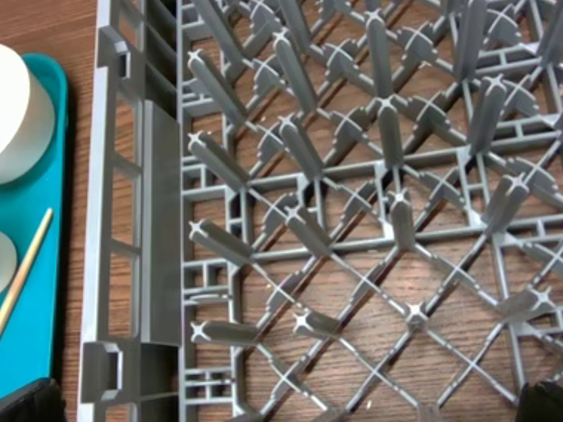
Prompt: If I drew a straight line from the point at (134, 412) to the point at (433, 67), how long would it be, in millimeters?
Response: Roughly 294 millimeters.

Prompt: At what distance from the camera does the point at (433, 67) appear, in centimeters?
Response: Depth: 34.0 centimeters.

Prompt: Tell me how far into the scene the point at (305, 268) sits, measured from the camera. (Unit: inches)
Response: The point at (305, 268) sits about 12.2 inches away.

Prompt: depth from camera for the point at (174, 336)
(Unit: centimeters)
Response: Its depth is about 30.6 centimeters.

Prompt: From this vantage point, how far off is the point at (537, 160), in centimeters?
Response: Estimated at 29.6 centimeters.

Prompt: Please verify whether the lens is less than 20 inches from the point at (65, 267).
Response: yes

